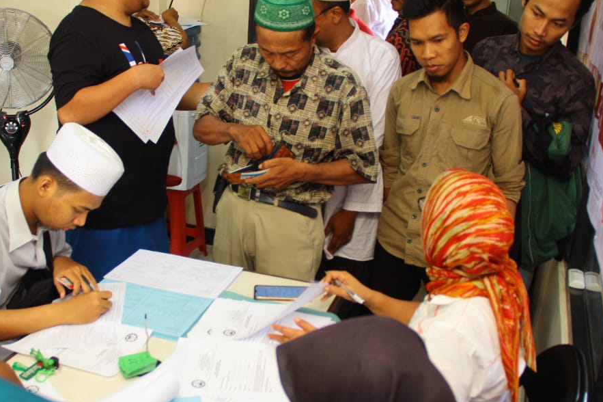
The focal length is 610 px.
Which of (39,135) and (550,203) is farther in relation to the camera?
(39,135)

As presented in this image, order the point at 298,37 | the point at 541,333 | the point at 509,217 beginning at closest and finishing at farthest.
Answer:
the point at 509,217 < the point at 298,37 < the point at 541,333

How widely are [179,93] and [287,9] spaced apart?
528 millimetres

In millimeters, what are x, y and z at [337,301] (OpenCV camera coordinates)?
(103, 298, 1812)

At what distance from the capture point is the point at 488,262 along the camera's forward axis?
4.42 feet

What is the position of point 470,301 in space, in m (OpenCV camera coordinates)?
(0.35, 0.21, 1.32)

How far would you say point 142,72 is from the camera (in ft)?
6.46

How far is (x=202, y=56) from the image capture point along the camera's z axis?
145 inches

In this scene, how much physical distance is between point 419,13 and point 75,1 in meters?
2.21

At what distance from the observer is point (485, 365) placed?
124 cm

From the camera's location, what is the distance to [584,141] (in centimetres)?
210

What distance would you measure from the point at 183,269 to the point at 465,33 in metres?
1.25

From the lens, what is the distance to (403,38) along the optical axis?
297cm

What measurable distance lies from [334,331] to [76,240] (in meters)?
1.46

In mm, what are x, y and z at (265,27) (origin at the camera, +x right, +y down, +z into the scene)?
(-118, -559, 1957)

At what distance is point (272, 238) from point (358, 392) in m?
1.27

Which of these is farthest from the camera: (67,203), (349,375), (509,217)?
(67,203)

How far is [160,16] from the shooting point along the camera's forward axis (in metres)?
3.36

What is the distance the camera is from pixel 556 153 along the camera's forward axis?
2065 millimetres

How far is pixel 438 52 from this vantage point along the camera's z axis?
208 centimetres

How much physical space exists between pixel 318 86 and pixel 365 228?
2.24 feet

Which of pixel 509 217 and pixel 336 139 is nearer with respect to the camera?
pixel 509 217
